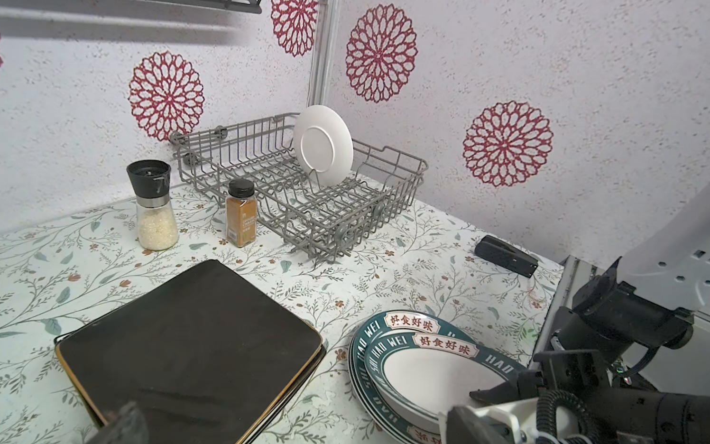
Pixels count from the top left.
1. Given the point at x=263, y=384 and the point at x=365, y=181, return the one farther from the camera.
point at x=365, y=181
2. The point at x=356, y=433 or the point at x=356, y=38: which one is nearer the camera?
point at x=356, y=433
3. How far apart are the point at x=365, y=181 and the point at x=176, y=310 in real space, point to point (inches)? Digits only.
25
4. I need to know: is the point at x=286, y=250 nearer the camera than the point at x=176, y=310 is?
No.
